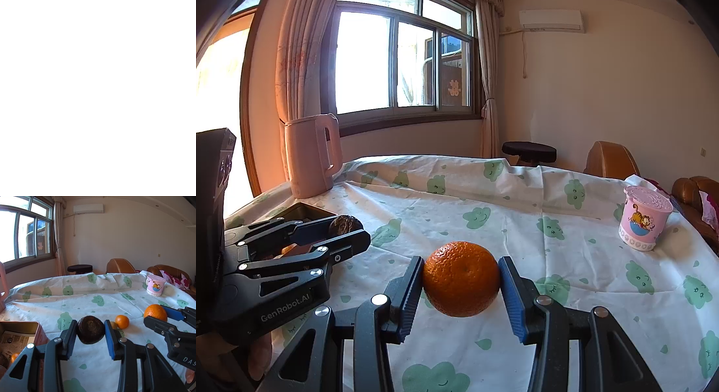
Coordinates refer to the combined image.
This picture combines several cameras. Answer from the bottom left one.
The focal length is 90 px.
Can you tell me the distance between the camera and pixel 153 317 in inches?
4.41

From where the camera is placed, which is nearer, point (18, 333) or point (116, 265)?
point (18, 333)

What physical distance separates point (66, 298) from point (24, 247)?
1.566 meters

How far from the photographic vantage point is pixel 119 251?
89.09 inches

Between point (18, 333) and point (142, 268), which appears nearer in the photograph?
point (18, 333)

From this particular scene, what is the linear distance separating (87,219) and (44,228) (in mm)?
1129

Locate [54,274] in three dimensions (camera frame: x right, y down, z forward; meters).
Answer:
(-1.064, -0.487, 2.059)

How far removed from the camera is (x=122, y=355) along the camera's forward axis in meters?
0.062

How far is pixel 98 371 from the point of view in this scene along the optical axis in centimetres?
11.5

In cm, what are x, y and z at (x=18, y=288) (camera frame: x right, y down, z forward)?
(-36.7, -3.3, 31.0)

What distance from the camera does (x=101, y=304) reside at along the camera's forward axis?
312 millimetres

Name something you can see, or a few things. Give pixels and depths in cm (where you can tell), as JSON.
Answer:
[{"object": "smaller yellowish fruit", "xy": [114, 324]}, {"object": "small mandarin", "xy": [122, 321], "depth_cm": 20.4}, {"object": "open metal tin", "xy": [17, 325], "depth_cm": 14.5}, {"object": "lid", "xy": [156, 278], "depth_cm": 38.2}, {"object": "dark brown round fruit", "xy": [91, 329], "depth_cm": 10.3}]

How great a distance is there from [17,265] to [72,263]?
1639mm

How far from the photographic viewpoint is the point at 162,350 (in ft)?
0.460

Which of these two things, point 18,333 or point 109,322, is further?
point 18,333

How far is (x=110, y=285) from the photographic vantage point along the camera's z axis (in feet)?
1.339

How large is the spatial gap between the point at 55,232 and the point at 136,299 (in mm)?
2314

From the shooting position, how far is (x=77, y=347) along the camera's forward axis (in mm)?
159
